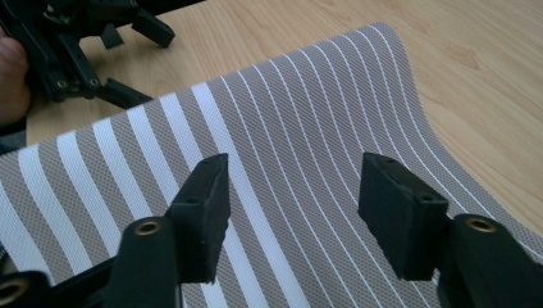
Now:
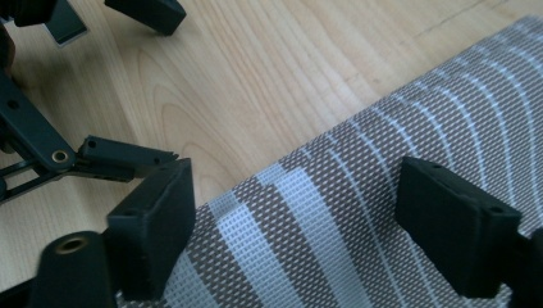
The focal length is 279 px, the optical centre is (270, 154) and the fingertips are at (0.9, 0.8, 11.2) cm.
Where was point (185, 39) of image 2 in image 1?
[178, 50]
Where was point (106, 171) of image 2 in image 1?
[114, 97]
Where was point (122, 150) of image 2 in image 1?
[123, 88]
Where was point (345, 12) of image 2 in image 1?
[274, 37]
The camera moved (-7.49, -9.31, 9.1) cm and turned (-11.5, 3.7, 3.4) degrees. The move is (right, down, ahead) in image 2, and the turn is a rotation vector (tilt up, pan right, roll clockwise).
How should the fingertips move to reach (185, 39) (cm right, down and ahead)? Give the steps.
Match in image 1: (178, 50)
Lens distortion: small
Corrected for the turn = (178, 50) rotated by (11.5, -3.7, -3.4) degrees = (138, -17)
Parallax in y = -17 - 39 = -56 px
Pixels from centre = -17 - 154 = -171 px
Depth = (focal length * move down - pixels from centre * move ahead) / parallax = (279 * (-9.31) - (-171) * 9.1) / (-56) = (-2597.49 - (-1556.1)) / (-56) = -1041.39 / (-56) = 18.6 cm
Right of the camera = (x - centre x) * depth / focal length = (185 - 270) * 18.6 / 279 = -5.7 cm
Down from the camera = (y - centre y) * depth / focal length = (39 - 154) * 18.6 / 279 = -7.7 cm
From the fingertips = (right, down, depth) - fingertips = (-5.7, -7.7, 18.6) - (0.9, 0.8, 11.2) = (-6.6, -8.5, 7.4) cm
Between the fingers? no
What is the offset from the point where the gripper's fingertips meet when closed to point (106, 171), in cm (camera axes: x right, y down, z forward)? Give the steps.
Match in image 1: (114, 97)
Lens distortion: small
Corrected for the turn = (114, 97) rotated by (11.5, -3.7, -3.4) degrees = (73, 43)
Parallax in y = 43 - 171 = -128 px
Pixels from centre = 43 - 154 = -111 px
Depth = (focal length * move down - pixels from centre * move ahead) / parallax = (279 * (-9.31) - (-111) * 9.1) / (-128) = (-2597.49 - (-1010.1)) / (-128) = -1587.39 / (-128) = 12.4 cm
Right of the camera = (x - centre x) * depth / focal length = (106 - 270) * 12.4 / 279 = -7.3 cm
Down from the camera = (y - centre y) * depth / focal length = (171 - 154) * 12.4 / 279 = 0.8 cm
From the fingertips = (right, down, depth) - fingertips = (-7.3, 0.8, 12.4) - (0.9, 0.8, 11.2) = (-8.2, 0.0, 1.2) cm
Between the fingers? no
